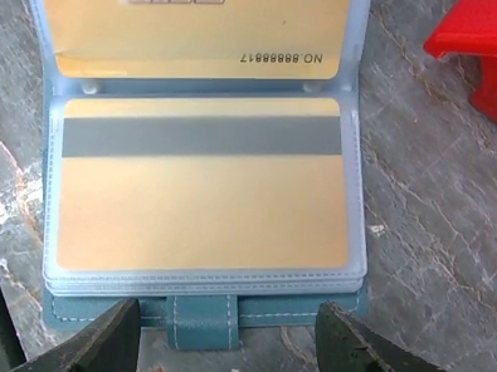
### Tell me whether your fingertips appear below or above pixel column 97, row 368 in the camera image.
Above.

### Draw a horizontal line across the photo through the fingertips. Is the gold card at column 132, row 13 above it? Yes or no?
Yes.

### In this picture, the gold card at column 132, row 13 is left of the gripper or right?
left

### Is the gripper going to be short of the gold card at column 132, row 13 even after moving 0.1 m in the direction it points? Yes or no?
No.

